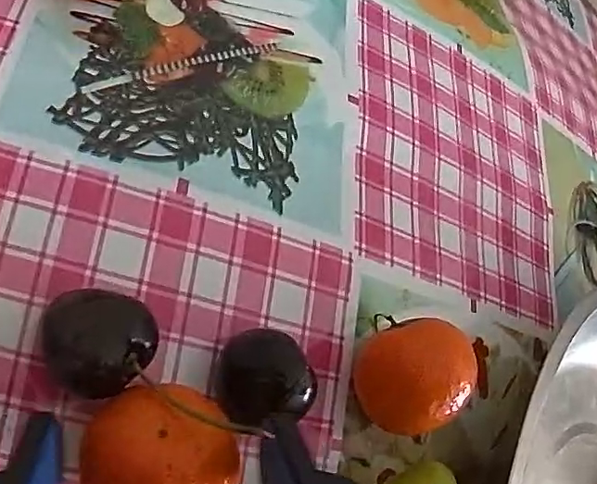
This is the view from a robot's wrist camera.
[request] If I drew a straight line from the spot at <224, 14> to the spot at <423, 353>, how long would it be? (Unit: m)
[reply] 0.134
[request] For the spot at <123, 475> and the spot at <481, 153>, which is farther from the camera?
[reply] spot at <481, 153>
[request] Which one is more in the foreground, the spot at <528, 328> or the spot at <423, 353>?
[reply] spot at <423, 353>
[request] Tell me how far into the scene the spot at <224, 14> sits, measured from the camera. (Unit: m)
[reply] 0.195
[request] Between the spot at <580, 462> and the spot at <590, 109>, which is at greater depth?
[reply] spot at <590, 109>
